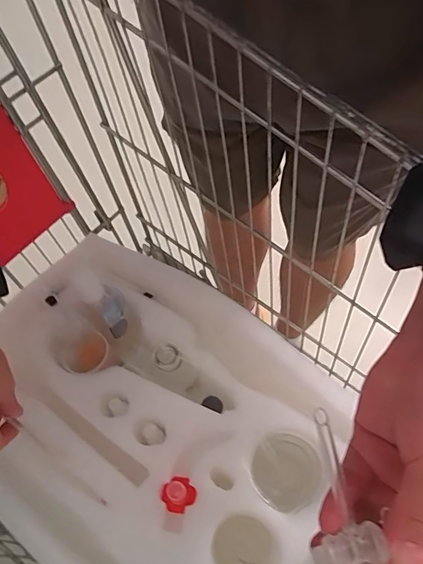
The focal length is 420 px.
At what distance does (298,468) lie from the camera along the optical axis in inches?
16.19

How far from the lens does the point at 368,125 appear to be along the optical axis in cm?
32.9

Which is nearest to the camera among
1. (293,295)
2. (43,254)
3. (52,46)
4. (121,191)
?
(52,46)

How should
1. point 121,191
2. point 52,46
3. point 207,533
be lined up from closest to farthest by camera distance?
point 207,533 → point 52,46 → point 121,191

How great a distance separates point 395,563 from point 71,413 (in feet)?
1.15

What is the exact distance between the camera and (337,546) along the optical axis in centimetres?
21.6

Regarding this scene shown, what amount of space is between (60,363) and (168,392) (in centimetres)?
13.6

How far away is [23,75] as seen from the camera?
1.629 feet

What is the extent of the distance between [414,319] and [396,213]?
6.4 cm

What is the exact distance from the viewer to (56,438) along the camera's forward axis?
1.440 feet

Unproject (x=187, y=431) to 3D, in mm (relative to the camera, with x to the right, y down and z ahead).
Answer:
(-26, 159, 437)

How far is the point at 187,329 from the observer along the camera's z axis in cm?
50.6

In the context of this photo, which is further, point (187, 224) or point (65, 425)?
point (187, 224)

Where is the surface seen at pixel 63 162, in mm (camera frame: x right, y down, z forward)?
(-193, -154, 568)

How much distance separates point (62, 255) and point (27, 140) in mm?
149

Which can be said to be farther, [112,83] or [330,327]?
[330,327]

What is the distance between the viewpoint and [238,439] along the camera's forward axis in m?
0.43

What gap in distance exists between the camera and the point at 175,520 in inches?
15.27

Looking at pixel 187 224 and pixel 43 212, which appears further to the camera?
pixel 187 224

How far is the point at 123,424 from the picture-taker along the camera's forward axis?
1.451ft

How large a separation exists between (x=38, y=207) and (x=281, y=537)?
47.3 cm

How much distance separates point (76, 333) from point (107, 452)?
15.2 cm

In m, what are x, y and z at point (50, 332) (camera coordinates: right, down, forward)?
(-0.199, 0.064, 0.516)
